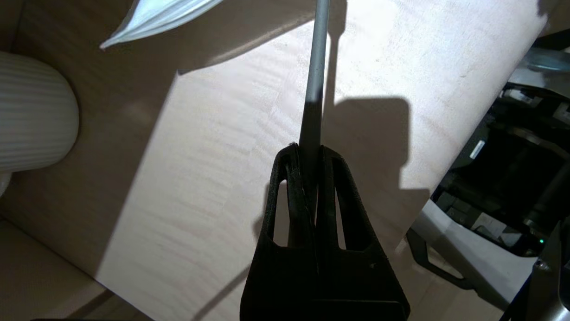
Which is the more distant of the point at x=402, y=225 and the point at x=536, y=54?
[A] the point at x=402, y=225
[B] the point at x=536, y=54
B
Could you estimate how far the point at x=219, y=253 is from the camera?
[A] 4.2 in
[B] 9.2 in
B
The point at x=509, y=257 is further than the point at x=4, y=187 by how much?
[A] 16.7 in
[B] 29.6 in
A
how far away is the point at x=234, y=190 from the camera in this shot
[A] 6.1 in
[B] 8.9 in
B
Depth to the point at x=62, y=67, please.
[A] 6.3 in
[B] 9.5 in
B
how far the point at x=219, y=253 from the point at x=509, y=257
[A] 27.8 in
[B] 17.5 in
A
